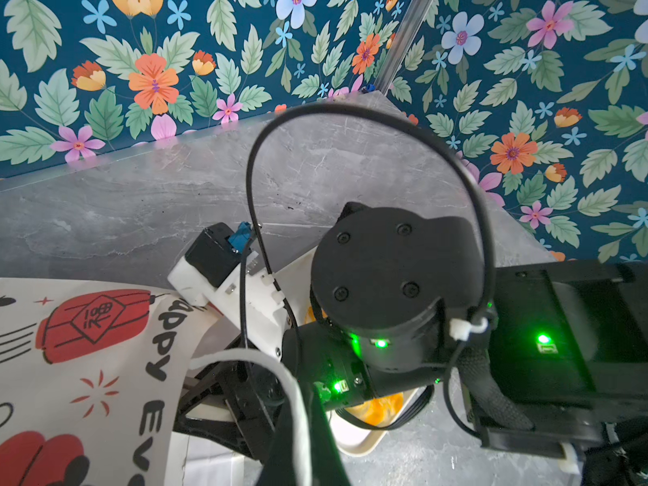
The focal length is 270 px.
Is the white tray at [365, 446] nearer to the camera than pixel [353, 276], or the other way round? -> pixel [353, 276]
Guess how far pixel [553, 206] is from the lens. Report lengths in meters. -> 0.642 m
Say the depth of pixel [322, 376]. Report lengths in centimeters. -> 15.9 cm
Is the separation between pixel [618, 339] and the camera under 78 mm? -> no
